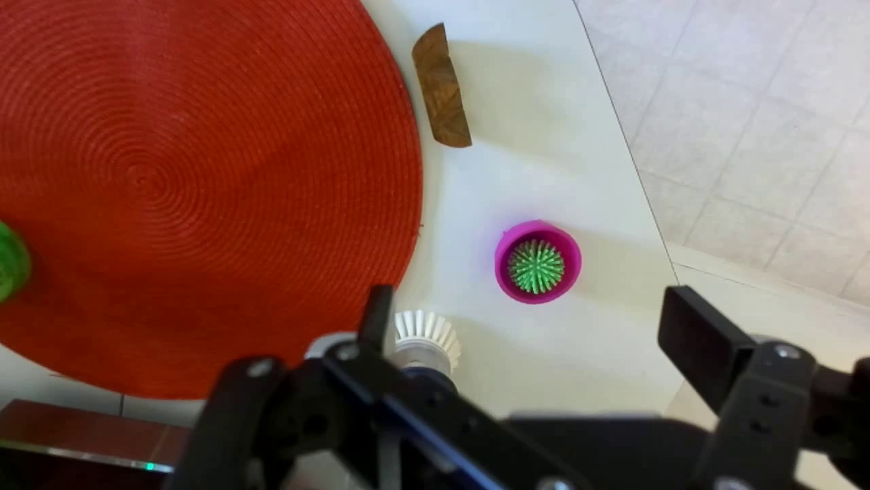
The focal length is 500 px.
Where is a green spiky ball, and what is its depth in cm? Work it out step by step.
Location: (535, 263)
Endpoints: (516, 247), (555, 286)
Apparent size = √((555 - 516)² + (286 - 247)²) = 55 px
Actual size ≈ 3.9 cm
Depth = focal length · actual size / apparent size = 500 · 3.9 / 55 = 35.5 cm
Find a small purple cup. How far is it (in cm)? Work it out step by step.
Location: (533, 230)
Endpoints: (518, 301), (554, 226)
Apparent size = √((554 - 518)² + (301 - 226)²) = 83 px
Actual size ≈ 5.9 cm
Depth = focal length · actual size / apparent size = 500 · 5.9 / 83 = 35.5 cm
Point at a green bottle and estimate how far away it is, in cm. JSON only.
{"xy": [13, 252], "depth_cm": 34.4}
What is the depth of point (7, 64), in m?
0.311
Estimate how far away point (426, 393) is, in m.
0.094
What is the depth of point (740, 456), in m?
0.075
